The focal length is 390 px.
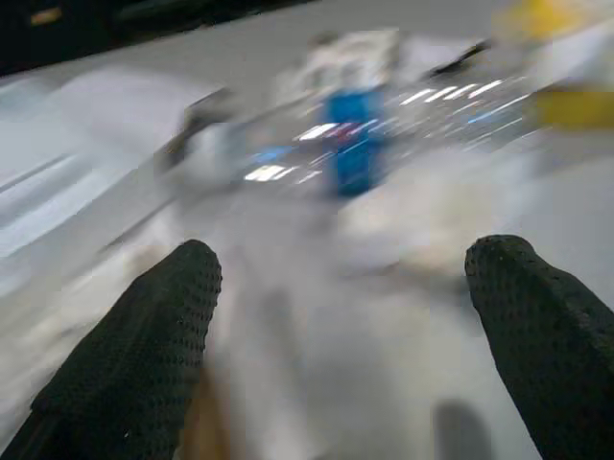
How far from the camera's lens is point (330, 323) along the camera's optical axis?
0.148 m

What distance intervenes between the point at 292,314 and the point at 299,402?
3.6 centimetres

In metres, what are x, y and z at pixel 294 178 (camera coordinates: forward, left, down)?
(0.211, 0.009, -0.029)

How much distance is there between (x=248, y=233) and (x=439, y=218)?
93 mm

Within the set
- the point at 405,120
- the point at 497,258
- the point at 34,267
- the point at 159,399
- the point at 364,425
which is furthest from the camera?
the point at 405,120

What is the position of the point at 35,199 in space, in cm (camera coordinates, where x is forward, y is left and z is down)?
(16.7, 11.9, -1.4)

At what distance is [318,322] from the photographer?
0.148 m

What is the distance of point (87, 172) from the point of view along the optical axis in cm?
18.3

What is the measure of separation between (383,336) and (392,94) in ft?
0.415

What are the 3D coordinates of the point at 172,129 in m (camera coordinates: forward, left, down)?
(0.251, 0.090, -0.066)

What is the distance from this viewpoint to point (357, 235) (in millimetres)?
158

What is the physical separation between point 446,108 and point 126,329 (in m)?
0.178

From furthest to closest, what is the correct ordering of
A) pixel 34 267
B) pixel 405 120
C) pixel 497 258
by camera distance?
pixel 405 120
pixel 34 267
pixel 497 258

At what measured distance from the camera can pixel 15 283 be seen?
0.502ft

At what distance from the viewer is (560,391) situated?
6.4cm

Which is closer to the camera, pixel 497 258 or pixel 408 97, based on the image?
pixel 497 258

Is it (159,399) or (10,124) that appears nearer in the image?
(159,399)

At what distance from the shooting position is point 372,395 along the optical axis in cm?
12.5

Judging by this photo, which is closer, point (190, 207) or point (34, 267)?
point (34, 267)

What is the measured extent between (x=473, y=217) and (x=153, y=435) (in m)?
0.128

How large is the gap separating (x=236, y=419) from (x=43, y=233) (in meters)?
0.115

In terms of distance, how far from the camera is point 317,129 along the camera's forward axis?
0.211 meters

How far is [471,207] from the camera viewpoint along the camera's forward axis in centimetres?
15.0
